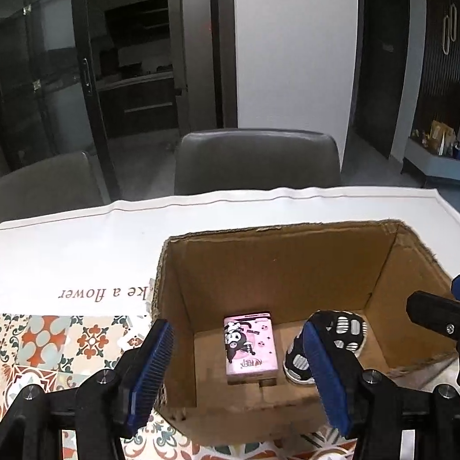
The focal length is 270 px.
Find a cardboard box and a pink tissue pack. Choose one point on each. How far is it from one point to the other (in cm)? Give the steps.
Cardboard box: at (364, 268), depth ≈ 27.2 cm
Pink tissue pack: at (249, 344), depth ≈ 26.4 cm
Gap across the image ≈ 14.7 cm
Depth gap = 27.2 - 26.4 = 0.8 cm
Total distance = √(gap across the image² + depth gap²) = √(14.7² + 0.8²) = 14.7 cm
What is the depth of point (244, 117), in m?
1.197
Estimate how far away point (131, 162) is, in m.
2.374
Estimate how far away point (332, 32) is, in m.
0.883
